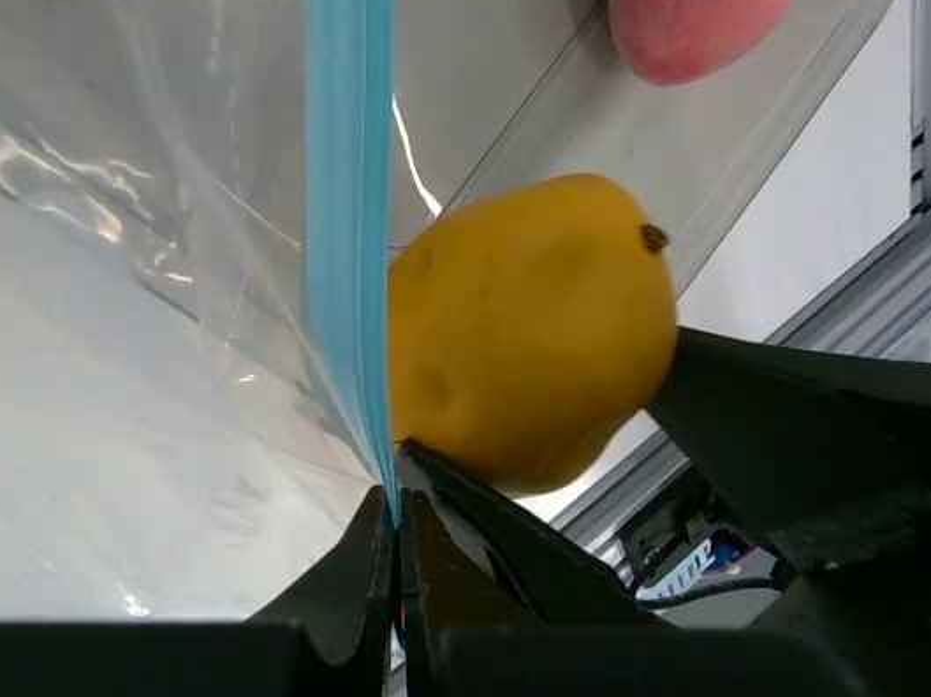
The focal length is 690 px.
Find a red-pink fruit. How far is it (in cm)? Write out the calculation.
Location: (680, 32)
Endpoints: (613, 33), (768, 33)
Size in pixels = 768 - 613 = 155 px
Actual size: about 6.3 cm
Distance = focal length * actual size / size in pixels = 690 * 6.3 / 155 = 28.0 cm
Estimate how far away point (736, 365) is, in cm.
14.6
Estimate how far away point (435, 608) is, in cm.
8.0
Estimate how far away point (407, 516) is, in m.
0.119
